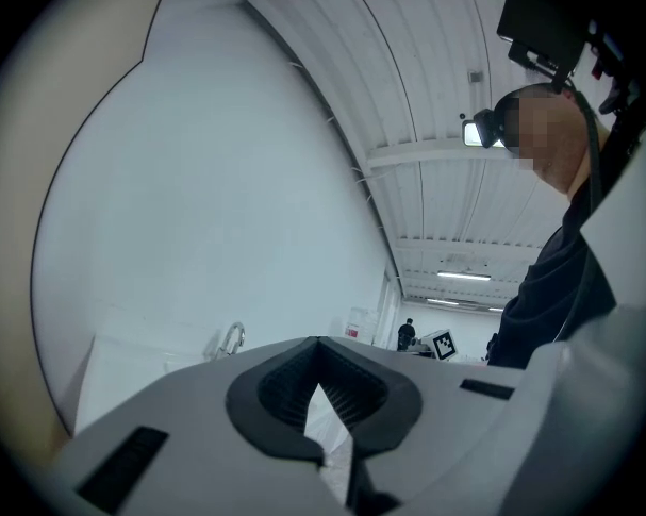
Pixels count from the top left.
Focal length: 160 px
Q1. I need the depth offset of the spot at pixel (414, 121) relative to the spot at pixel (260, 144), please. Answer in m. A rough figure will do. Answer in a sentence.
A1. It's 0.38 m farther away.

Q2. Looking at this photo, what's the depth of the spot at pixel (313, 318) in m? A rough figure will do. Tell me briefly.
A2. Approximately 1.28 m.

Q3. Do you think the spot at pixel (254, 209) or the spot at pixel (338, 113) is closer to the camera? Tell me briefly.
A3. the spot at pixel (254, 209)

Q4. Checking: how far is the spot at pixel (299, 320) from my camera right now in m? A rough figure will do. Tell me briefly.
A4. Around 1.14 m.

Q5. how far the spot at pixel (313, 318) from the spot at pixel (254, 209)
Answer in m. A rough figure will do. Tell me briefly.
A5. About 0.95 m.

